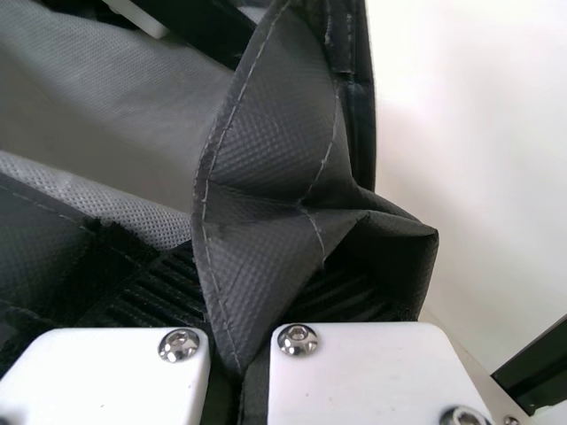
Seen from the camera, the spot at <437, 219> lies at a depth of 0.322 m.
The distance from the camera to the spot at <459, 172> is 0.282 m.
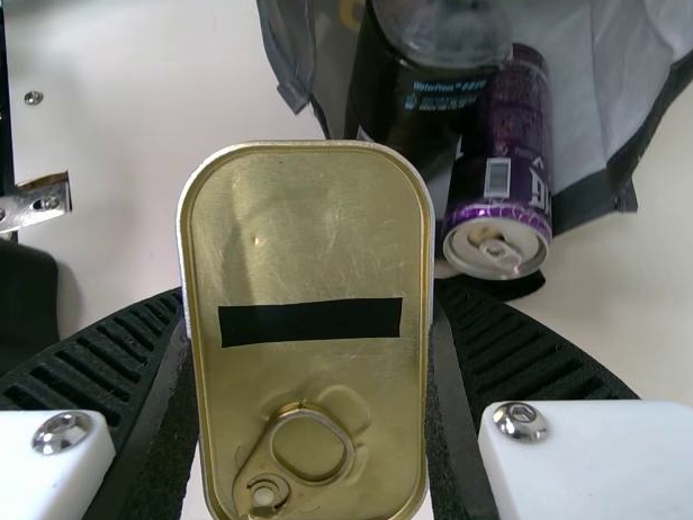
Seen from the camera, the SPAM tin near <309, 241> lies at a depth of 0.097 m.
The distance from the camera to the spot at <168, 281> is 0.294 m.
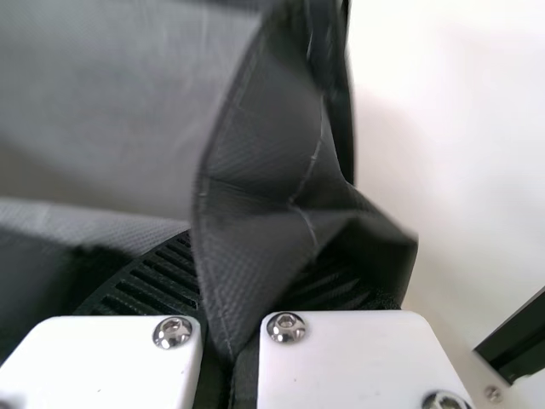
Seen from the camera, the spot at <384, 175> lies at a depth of 0.354 m.
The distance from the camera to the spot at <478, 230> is 0.282 m.
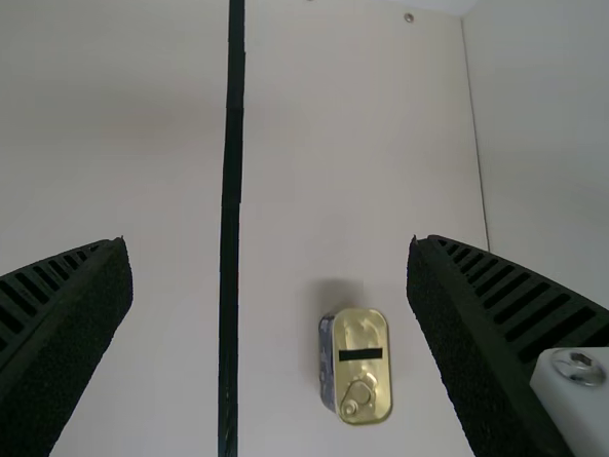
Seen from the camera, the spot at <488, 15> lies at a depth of 0.511 m.
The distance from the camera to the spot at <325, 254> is 0.429 m.
